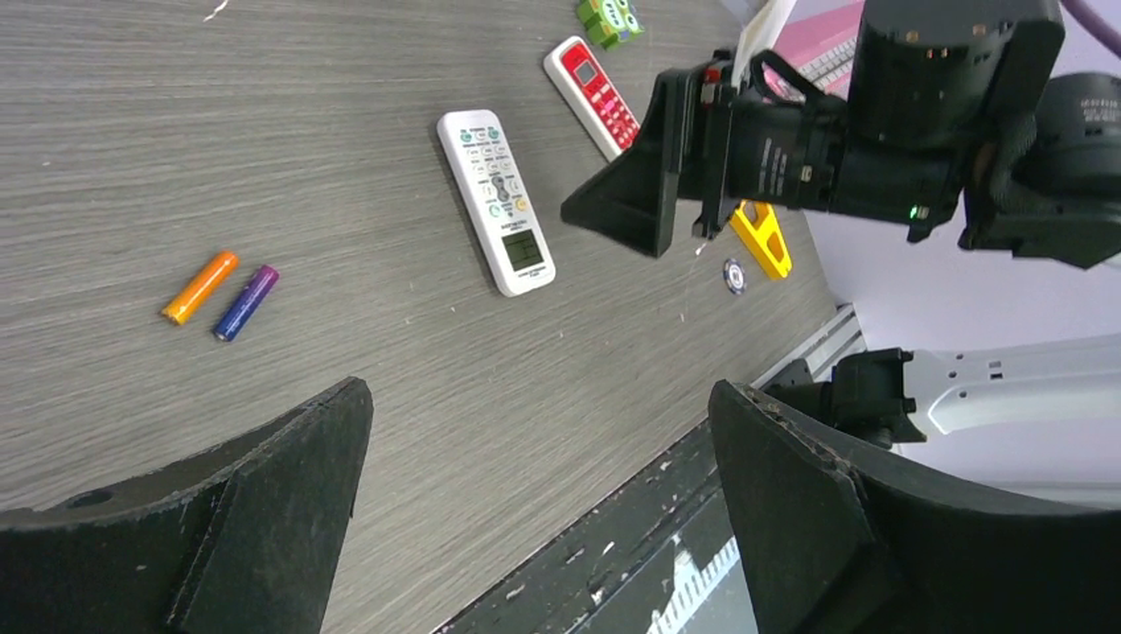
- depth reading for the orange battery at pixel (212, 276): 28 cm.
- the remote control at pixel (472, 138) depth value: 39 cm.
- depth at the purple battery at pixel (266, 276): 30 cm.
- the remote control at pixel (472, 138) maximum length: 13 cm.
